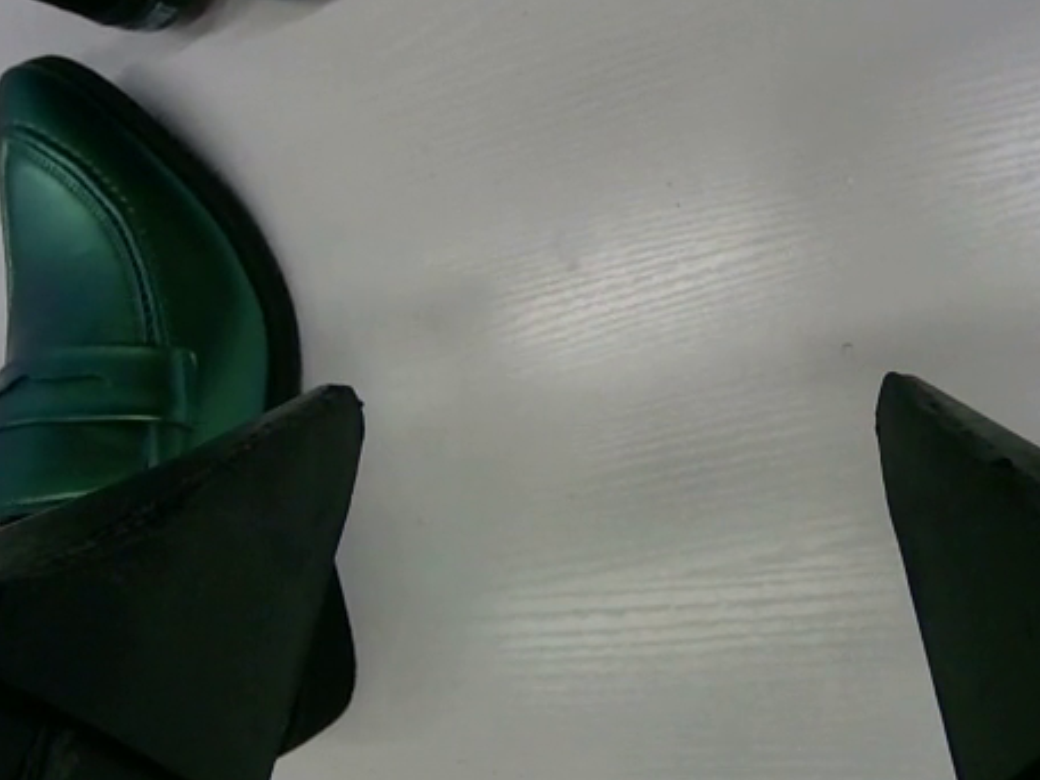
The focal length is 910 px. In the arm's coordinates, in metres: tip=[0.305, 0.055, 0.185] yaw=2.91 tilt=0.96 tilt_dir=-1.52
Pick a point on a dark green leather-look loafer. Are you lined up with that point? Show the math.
Dark green leather-look loafer: pixel (153, 327)
Going straight down, the gripper lands at: (813, 355)
Error right in the image ≈ -0.236 m
Error up in the image ≈ 0.011 m
Image right, in the arm's axes = (cos(yaw), sin(yaw)) = (cos(2.91), sin(2.91)) = (-0.973, 0.230)
Image up, in the arm's axes = (-sin(yaw), cos(yaw)) = (-0.230, -0.973)
Move = error right × image right + error up × image up = -0.236 × (-0.973, 0.230) + 0.011 × (-0.230, -0.973) = (0.227, -0.065) m
New position = tip + move = (0.305, 0.055) + (0.227, -0.065) = (0.532, -0.010) m
Distance to move = √(0.227² + (-0.065)²) = 0.236 m
Lined up (within 0.02 m)? 0.236 ≥ 0.02, so no
